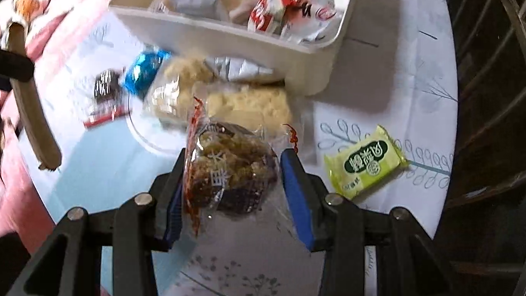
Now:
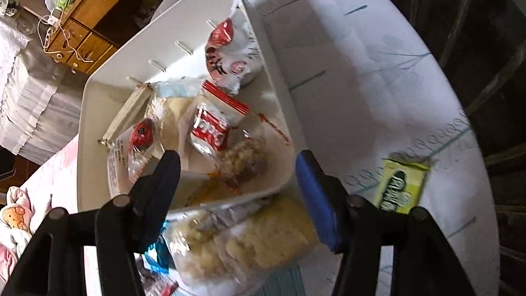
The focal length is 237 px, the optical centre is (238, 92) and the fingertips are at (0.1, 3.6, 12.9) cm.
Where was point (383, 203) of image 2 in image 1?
[356, 156]
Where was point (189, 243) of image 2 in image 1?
[181, 76]
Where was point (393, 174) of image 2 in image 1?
[378, 141]
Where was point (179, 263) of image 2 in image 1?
[154, 91]
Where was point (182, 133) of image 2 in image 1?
[242, 7]
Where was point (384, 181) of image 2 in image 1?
[369, 141]
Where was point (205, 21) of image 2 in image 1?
out of view
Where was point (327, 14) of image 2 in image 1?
[406, 19]
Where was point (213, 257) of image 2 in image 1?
[189, 100]
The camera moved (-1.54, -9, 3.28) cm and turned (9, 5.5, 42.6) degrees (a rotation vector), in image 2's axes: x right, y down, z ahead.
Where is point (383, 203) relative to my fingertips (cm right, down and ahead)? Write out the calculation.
In image 1: (356, 156)
Lens distortion: too large to triangulate
Depth ≈ 15.4 cm
Right of the camera ≈ 12.2 cm
Down from the camera ≈ 9.2 cm
From the fingertips = (right, down, depth) - fingertips = (12.2, 9.2, 15.4) - (0.1, 3.6, 12.9) = (12.1, 5.6, 2.5) cm
Would the fingertips close on that exact spot? no
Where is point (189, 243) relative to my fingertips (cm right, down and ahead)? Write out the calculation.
In image 1: (181, 76)
Lens distortion: too large to triangulate
Depth ≈ 21.4 cm
Right of the camera ≈ -5.3 cm
Down from the camera ≈ 16.2 cm
From the fingertips = (right, down, depth) - fingertips = (-5.3, 16.2, 21.4) - (0.1, 3.6, 12.9) = (-5.4, 12.6, 8.5) cm
Would the fingertips close on that exact spot? no
